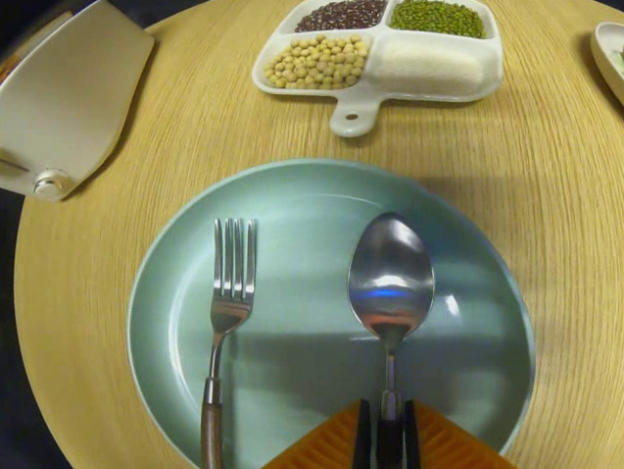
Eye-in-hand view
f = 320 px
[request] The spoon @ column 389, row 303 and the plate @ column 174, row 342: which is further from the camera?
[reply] the plate
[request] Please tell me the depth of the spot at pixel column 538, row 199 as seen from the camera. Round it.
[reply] 14 centimeters
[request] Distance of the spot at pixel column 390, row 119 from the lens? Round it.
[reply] 18 centimeters
